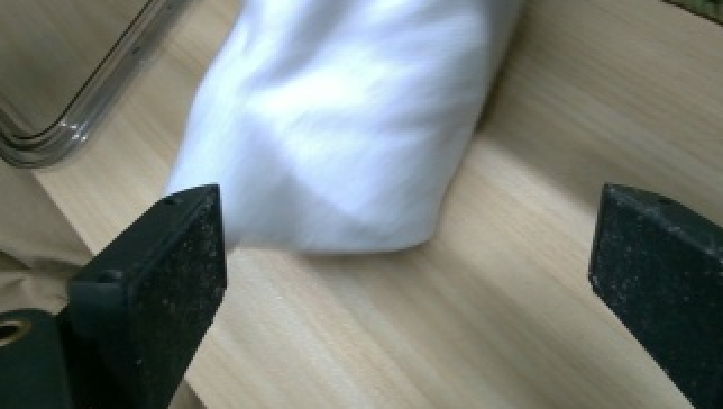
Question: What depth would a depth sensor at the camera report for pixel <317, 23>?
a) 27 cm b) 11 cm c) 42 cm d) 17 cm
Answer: b

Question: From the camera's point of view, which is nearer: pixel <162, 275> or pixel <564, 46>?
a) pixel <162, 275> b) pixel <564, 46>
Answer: a

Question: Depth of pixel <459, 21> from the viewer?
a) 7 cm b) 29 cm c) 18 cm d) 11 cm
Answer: d

